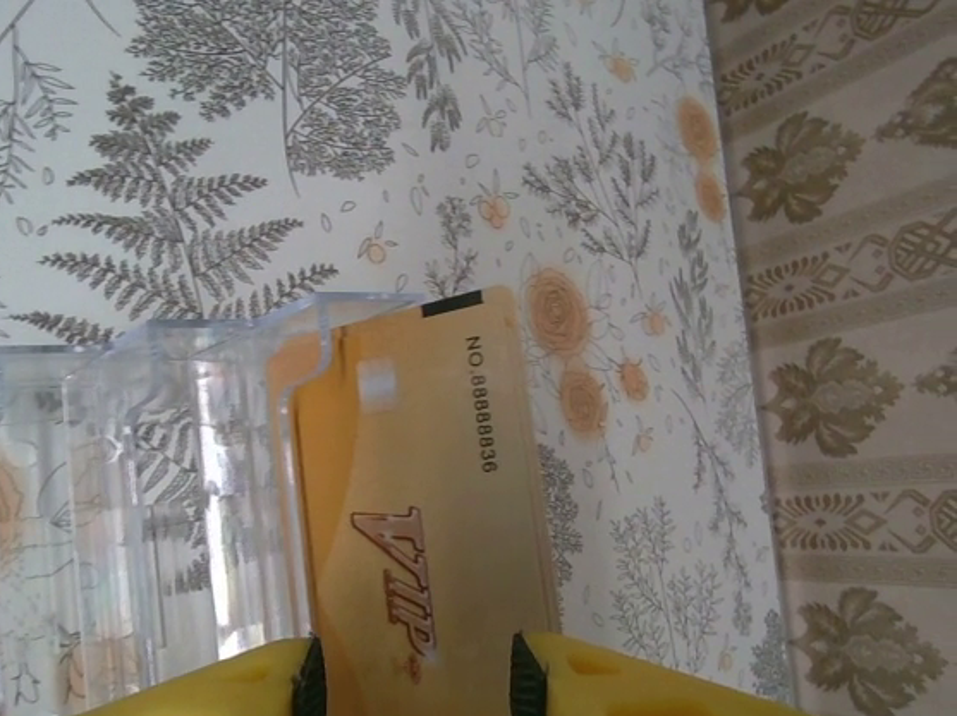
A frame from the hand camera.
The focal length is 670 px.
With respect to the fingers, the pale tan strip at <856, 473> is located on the right.
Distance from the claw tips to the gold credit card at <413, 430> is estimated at 4.6 cm.
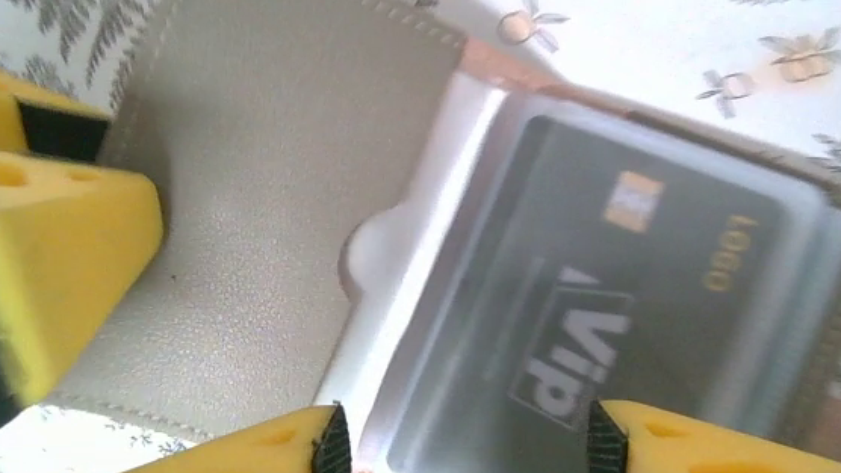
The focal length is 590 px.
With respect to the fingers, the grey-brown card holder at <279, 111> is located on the left.
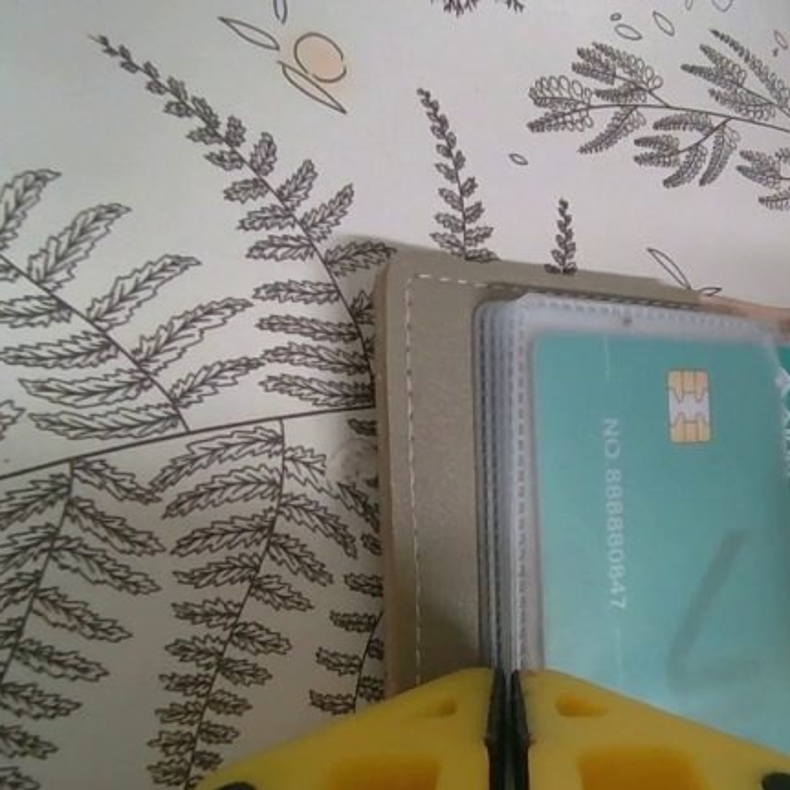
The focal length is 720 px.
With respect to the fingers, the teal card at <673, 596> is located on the right.
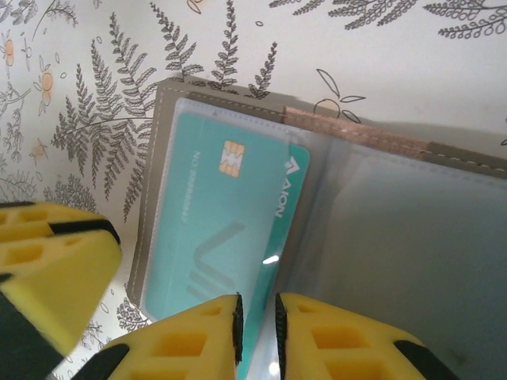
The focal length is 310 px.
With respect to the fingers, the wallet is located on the right.
